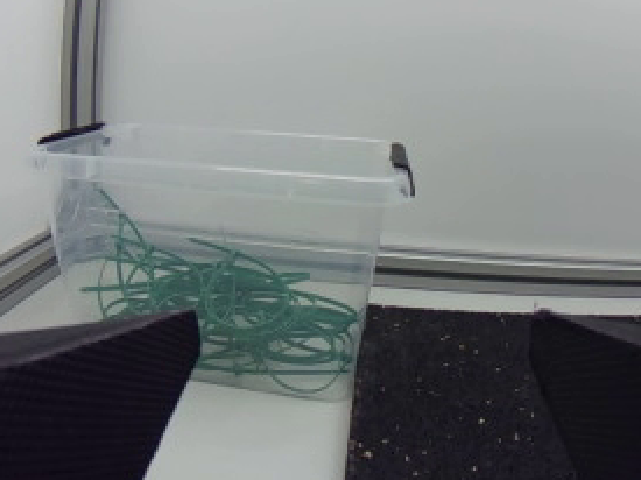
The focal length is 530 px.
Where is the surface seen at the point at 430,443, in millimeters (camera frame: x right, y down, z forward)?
(69, 135, 324)

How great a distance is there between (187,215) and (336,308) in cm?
11.7

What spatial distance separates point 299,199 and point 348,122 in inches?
12.19

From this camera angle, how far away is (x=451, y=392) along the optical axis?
38.1cm

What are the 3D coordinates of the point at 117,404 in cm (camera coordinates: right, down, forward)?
(-3.5, 2.9, 8.4)

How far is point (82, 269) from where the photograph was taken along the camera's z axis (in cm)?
37.7

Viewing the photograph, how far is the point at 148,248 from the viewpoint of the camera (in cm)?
35.8

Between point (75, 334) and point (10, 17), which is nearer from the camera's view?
point (75, 334)

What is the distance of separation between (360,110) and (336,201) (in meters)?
0.310

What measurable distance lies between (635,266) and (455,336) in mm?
298

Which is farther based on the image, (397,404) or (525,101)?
(525,101)

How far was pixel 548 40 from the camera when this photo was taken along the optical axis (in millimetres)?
542

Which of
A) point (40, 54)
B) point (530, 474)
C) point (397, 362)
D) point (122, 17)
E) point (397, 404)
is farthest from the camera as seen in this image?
point (122, 17)

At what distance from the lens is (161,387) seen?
3.93 inches

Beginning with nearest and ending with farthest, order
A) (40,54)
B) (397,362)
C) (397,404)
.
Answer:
(397,404)
(397,362)
(40,54)

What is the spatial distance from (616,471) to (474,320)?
0.434m

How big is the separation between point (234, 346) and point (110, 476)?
0.983 feet

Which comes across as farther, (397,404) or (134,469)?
(397,404)

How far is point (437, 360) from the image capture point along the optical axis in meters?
0.430

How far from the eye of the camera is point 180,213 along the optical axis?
0.341m

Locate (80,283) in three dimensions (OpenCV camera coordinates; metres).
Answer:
(-0.187, 0.037, 0.383)

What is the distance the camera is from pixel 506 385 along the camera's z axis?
38.8 centimetres

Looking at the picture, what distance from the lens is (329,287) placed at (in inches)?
13.80
